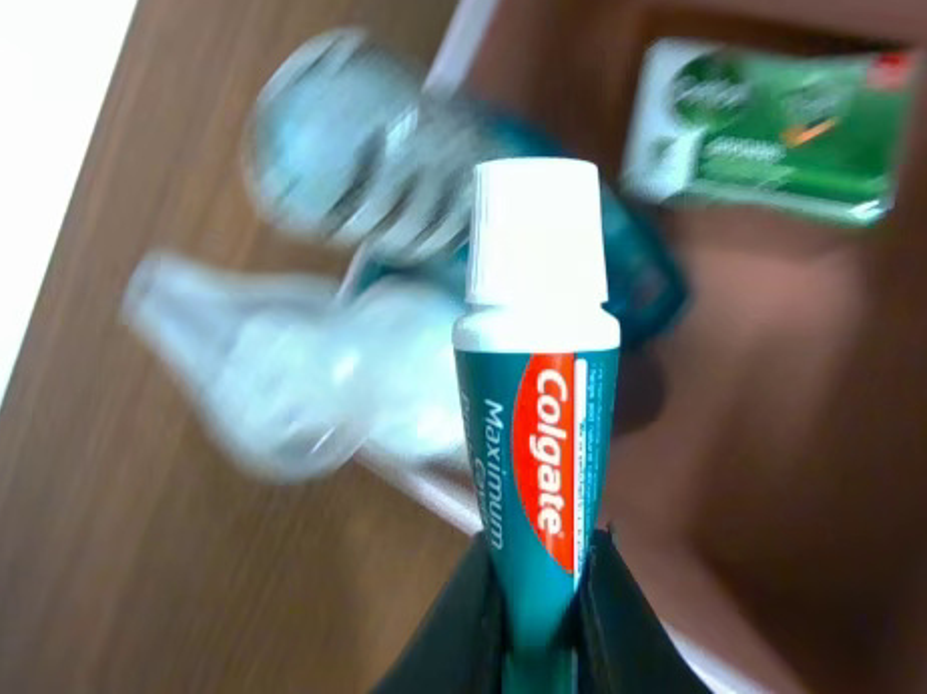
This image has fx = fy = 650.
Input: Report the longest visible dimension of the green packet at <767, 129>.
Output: 0.09 meters
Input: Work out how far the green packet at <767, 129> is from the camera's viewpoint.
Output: 0.22 meters
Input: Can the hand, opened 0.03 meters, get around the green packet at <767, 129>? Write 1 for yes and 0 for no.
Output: 0
